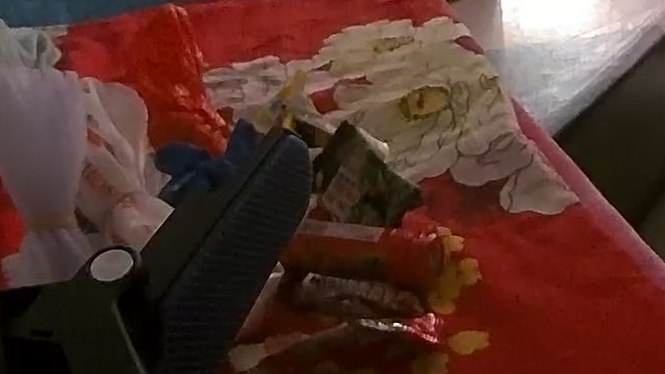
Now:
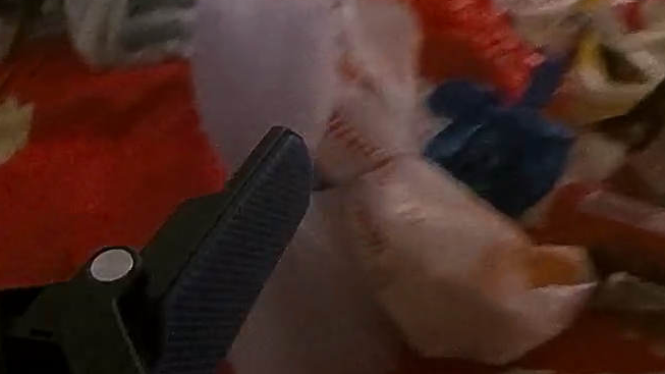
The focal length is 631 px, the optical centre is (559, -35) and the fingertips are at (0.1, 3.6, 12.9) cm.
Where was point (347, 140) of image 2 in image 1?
[99, 185]
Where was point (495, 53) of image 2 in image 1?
[209, 129]
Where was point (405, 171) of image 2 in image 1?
[139, 202]
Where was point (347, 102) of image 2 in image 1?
[96, 157]
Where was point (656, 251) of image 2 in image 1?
[331, 251]
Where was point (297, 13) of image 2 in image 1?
[58, 91]
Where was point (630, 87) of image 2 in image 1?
[320, 148]
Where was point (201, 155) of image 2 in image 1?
[0, 234]
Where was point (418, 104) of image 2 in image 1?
[147, 159]
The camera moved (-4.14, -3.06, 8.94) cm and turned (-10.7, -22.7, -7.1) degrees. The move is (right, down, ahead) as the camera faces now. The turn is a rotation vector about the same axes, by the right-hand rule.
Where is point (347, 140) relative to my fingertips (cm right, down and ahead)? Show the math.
In image 1: (99, 185)
Lens distortion: too large to triangulate
Depth by eye ≈ 22.0 cm
Right of the camera ≈ -7.9 cm
Down from the camera ≈ 6.5 cm
From the fingertips = (right, down, depth) - fingertips = (-7.9, 6.5, 22.0) - (0.1, 3.6, 12.9) = (-8.0, 2.9, 9.1) cm
Would the fingertips close on that exact spot? no
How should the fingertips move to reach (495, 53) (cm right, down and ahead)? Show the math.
In image 1: (209, 129)
Lens distortion: too large to triangulate
Depth by eye ≈ 29.1 cm
Right of the camera = (x - centre x) * depth / focal length = (495 - 559) * 29.1 / 631 = -3.0 cm
Down from the camera = (y - centre y) * depth / focal length = (53 - (-35)) * 29.1 / 631 = 4.1 cm
From the fingertips = (right, down, depth) - fingertips = (-3.0, 4.1, 29.1) - (0.1, 3.6, 12.9) = (-3.1, 0.5, 16.2) cm
Would the fingertips close on that exact spot? no
